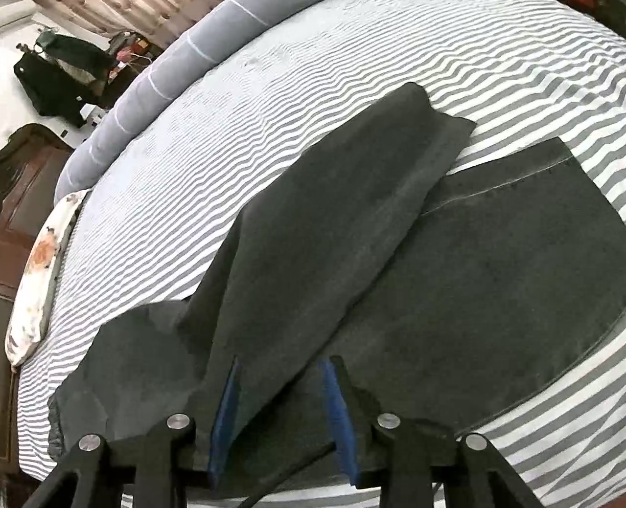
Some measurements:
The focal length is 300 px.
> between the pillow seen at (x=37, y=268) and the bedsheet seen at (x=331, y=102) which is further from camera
The pillow.
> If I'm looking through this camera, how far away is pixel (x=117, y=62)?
~175.4 cm.
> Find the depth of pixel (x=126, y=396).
~27.3 cm.
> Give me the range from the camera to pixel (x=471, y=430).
~14.2 cm.
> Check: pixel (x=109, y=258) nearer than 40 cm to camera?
No.
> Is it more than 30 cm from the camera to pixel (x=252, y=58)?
Yes.
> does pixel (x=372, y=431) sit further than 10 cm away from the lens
No.
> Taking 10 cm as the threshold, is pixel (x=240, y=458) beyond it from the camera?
Yes.
